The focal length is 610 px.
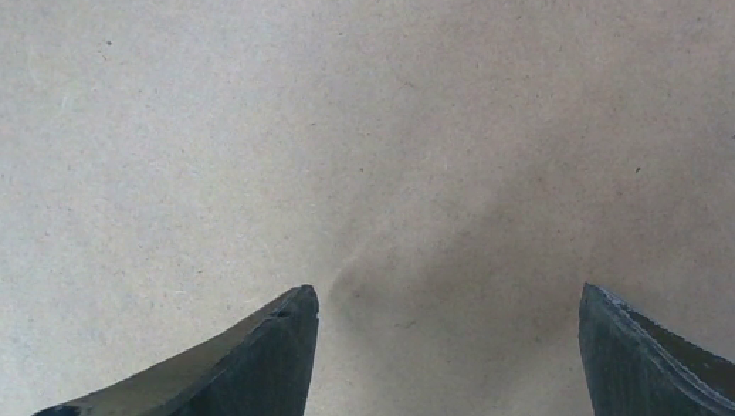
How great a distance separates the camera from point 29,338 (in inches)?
7.40

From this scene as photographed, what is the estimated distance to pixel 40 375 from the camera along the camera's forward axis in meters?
0.19

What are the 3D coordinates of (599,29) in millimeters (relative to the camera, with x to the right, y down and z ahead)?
(56, -43, 142)

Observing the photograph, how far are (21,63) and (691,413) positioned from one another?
0.18 metres

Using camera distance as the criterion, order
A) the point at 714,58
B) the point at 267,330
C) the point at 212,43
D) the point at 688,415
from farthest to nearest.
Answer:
the point at 212,43 → the point at 714,58 → the point at 267,330 → the point at 688,415

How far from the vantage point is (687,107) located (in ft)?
0.46

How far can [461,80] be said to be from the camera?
15.1 centimetres

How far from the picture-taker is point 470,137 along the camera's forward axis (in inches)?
6.01

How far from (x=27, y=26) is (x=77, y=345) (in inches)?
3.43

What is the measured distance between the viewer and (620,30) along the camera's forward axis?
0.462 feet

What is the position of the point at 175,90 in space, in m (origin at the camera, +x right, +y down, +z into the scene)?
(-0.048, -0.030, 0.166)

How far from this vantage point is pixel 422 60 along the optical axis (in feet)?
0.50

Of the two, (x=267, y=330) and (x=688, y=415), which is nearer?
(x=688, y=415)

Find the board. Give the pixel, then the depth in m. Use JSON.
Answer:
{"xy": [349, 70], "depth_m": 0.156}

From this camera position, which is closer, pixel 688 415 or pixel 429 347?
pixel 688 415

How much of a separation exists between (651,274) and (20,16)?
0.573 feet

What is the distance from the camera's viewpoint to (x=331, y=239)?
0.540 ft

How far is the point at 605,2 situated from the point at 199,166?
11.0 centimetres
